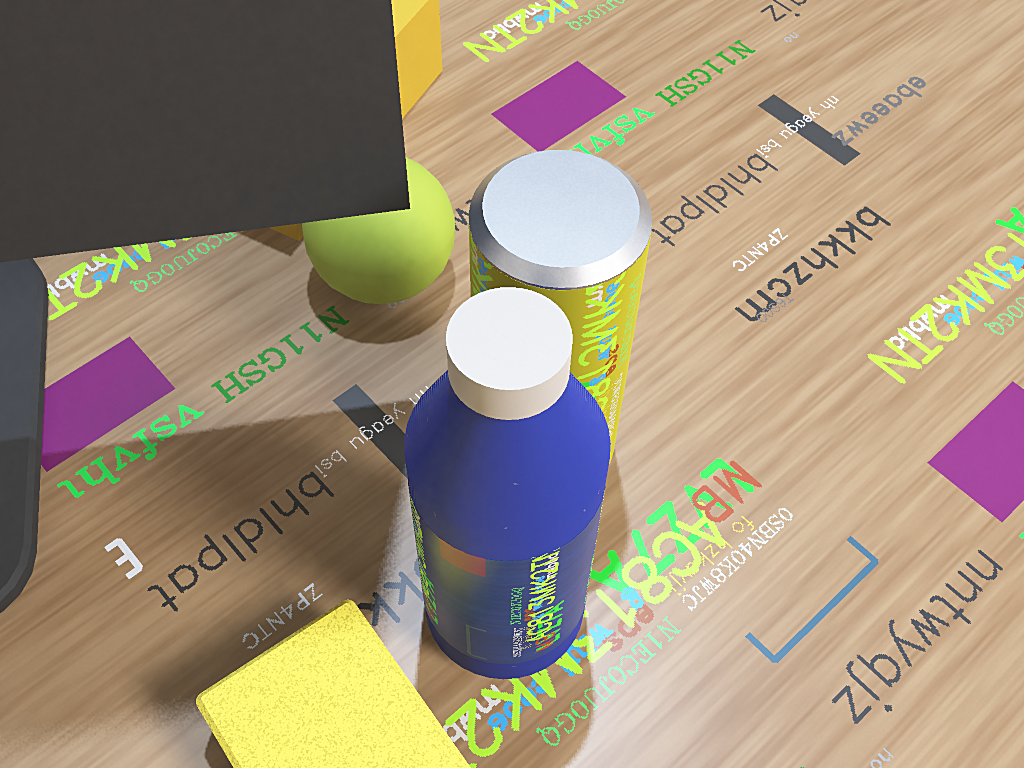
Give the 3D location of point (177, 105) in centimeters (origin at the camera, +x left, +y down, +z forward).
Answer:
(9.5, -7.9, 32.4)

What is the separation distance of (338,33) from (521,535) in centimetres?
14.6

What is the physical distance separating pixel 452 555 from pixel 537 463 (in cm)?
4.7

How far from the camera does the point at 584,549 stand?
32.7 centimetres

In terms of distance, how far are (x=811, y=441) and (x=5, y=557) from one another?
0.977ft

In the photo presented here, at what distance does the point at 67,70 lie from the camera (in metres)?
0.308

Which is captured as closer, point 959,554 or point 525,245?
point 525,245

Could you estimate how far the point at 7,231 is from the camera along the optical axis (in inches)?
13.87

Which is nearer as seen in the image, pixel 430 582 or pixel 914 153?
pixel 430 582

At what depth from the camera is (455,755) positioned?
1.128 feet

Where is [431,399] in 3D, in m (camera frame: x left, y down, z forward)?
(0.021, 0.004, 0.298)

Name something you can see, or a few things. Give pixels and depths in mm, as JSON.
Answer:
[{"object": "bottle", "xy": [506, 487], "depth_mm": 287}]

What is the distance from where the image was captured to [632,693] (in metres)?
0.384

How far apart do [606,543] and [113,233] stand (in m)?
0.200

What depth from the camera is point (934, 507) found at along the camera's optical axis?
0.425 meters

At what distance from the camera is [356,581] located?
40.5cm

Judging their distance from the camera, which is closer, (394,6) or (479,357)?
(479,357)

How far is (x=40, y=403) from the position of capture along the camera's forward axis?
438mm
